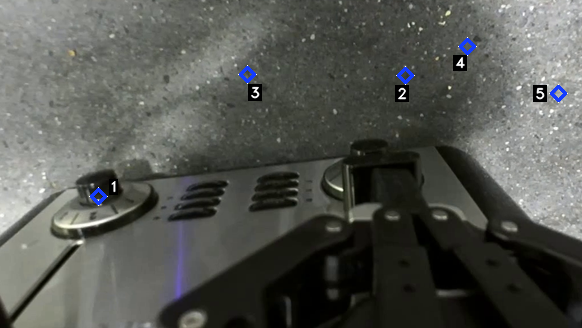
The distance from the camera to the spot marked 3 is 23.5 centimetres.
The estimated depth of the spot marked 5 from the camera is 23.4 centimetres.
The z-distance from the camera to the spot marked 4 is 22.5 centimetres.
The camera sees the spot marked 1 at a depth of 21.1 centimetres.
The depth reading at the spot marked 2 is 23.1 centimetres.
